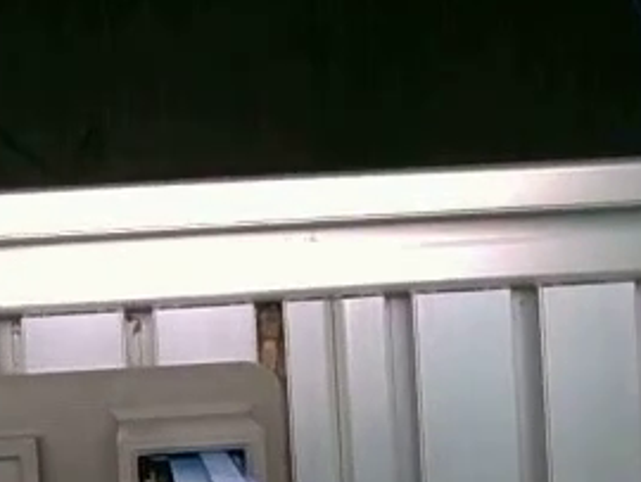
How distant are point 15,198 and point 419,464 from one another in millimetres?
148

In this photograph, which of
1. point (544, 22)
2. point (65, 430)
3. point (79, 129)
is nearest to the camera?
point (65, 430)

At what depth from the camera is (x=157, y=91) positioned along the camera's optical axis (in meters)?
1.100

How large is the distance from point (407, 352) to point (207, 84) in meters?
0.860

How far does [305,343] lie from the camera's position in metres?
0.289

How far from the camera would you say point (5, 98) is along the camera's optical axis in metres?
1.072

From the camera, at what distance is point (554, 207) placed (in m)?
0.304

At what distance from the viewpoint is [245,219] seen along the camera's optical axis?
287 millimetres

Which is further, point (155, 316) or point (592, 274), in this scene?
point (592, 274)

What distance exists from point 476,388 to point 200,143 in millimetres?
845

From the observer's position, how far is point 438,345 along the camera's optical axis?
29.6cm

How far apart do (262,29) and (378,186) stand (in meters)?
0.866

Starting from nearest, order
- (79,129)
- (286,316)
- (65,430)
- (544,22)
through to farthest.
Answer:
1. (65,430)
2. (286,316)
3. (79,129)
4. (544,22)

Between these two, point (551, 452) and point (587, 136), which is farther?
point (587, 136)

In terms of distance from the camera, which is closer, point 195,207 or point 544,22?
point 195,207

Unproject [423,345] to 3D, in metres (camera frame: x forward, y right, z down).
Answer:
(0.295, 0.031, 0.032)

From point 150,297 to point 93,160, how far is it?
838 mm

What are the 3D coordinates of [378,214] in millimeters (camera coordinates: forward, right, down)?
(295, 17, -8)

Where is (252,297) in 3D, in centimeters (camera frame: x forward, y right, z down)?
(28.8, -2.1, 1.8)

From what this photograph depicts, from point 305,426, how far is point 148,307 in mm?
60

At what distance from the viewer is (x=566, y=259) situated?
305 mm

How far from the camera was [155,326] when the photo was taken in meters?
0.281

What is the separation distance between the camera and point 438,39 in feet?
3.811
